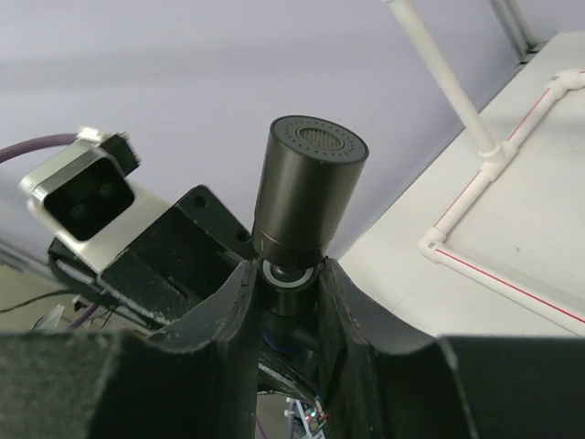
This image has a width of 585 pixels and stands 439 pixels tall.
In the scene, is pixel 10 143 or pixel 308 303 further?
pixel 10 143

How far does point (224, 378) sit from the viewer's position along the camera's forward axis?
2.49 inches

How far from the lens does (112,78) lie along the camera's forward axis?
599 millimetres

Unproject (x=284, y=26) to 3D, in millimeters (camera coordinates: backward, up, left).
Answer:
(-636, 355, 16)

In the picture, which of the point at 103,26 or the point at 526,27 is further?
the point at 526,27

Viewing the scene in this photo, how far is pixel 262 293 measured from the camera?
13.2 centimetres

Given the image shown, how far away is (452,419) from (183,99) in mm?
688

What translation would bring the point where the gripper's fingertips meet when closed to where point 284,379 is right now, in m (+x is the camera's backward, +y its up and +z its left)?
(-0.010, -0.052, 0.003)

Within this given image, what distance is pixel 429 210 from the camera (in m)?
0.680

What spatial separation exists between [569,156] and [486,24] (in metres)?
0.387

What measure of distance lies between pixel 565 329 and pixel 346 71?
1.803ft

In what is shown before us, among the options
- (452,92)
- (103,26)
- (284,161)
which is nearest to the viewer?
(284,161)

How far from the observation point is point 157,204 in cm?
21.8

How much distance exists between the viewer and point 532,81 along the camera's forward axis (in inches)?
27.04

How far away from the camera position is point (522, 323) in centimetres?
44.5

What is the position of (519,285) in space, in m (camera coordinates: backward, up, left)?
(-0.451, -0.079, -0.288)

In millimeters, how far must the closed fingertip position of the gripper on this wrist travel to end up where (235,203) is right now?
602

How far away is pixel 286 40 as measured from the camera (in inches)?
25.43

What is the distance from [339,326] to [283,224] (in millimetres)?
43

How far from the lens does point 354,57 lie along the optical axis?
0.687m

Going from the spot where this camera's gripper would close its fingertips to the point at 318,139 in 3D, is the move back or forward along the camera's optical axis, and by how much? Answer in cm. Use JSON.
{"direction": "back", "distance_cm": 4.3}

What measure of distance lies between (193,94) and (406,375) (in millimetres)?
678

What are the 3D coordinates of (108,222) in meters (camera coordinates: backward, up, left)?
(-0.205, 0.001, 0.107)

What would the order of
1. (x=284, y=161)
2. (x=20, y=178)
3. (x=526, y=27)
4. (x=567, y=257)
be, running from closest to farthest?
(x=284, y=161)
(x=567, y=257)
(x=20, y=178)
(x=526, y=27)

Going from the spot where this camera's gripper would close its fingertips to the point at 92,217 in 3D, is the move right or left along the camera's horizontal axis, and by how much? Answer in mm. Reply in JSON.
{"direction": "left", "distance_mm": 109}

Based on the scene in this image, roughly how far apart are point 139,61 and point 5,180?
0.314 metres
